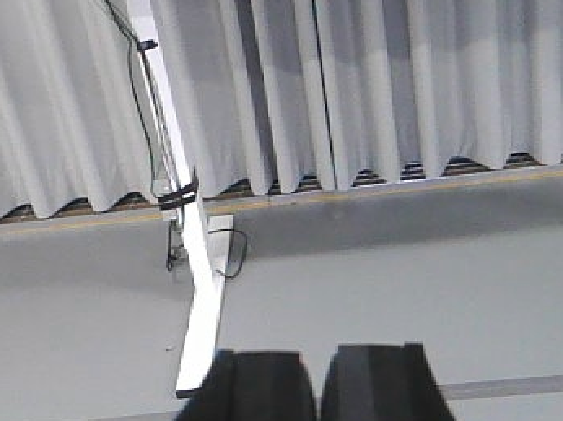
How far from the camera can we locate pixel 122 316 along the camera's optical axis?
1761 millimetres

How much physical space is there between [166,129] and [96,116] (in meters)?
0.61

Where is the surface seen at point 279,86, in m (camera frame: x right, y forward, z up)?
(-0.005, 1.996, 0.309)

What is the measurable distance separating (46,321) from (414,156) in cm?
101.4

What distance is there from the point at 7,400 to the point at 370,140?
3.513 ft

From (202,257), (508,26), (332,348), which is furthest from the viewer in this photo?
(508,26)

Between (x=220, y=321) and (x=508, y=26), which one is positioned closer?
(x=220, y=321)

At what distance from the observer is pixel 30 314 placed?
1.82 m

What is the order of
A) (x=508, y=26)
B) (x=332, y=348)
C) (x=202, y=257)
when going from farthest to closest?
1. (x=508, y=26)
2. (x=202, y=257)
3. (x=332, y=348)

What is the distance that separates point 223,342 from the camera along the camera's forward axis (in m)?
1.64

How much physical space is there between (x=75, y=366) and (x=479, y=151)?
1.15 metres

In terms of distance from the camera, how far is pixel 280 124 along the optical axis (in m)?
2.03

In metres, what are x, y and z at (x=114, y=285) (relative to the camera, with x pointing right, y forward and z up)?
(-0.383, 1.878, -0.173)

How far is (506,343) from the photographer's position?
1.50 m

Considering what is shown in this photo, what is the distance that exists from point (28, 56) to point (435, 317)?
3.980ft

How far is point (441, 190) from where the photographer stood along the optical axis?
2.07 meters

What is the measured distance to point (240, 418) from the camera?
0.10 metres

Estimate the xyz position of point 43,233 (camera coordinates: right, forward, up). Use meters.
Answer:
(-0.632, 2.174, -0.060)

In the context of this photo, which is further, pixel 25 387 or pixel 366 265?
pixel 366 265

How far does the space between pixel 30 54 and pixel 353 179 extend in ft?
2.91

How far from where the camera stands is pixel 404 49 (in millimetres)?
1974

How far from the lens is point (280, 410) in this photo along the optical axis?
104 millimetres
